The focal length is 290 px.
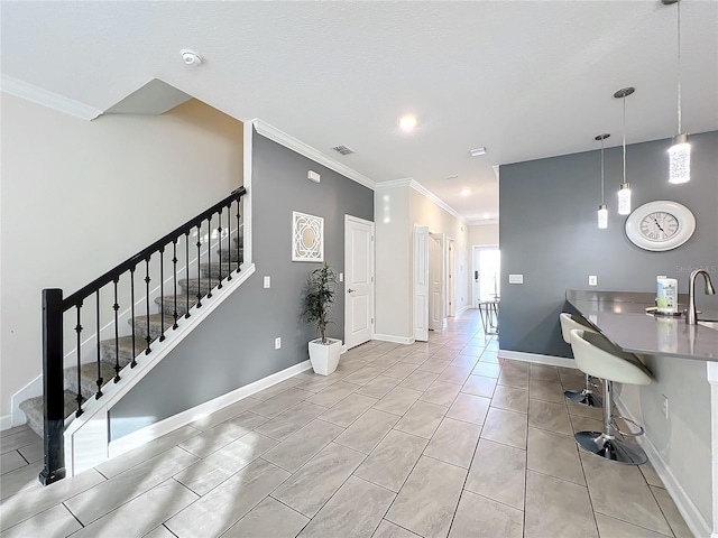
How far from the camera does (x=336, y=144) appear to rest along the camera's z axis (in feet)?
11.9

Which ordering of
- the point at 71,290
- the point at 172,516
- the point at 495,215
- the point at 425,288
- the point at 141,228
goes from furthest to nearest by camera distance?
the point at 495,215 > the point at 425,288 > the point at 141,228 > the point at 71,290 > the point at 172,516

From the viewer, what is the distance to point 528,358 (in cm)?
411

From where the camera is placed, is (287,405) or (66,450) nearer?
(66,450)

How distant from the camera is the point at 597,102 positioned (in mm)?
2658

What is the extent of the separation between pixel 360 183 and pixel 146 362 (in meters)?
3.82

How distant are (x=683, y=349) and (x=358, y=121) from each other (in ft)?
9.74

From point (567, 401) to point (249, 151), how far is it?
406 centimetres

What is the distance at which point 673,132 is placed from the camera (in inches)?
128

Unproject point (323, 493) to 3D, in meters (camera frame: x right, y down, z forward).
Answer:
(-0.20, 1.30, 1.69)

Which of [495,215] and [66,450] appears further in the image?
[495,215]

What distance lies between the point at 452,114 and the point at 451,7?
1.25m

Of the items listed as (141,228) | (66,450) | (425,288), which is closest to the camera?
(66,450)

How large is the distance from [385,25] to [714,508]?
2983 mm

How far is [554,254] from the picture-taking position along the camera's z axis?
3967mm

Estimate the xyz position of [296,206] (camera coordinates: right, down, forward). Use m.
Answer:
(-0.78, -0.78, 3.65)

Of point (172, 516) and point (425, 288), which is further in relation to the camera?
point (425, 288)

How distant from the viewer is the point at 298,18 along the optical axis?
178cm

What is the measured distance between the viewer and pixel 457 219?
8.19 m

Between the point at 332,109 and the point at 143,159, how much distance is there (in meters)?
2.13

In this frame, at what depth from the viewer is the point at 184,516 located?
1.54 m

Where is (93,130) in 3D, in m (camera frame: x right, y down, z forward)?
(-2.54, -1.33, 2.80)

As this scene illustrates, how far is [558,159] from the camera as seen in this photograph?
3.96 m
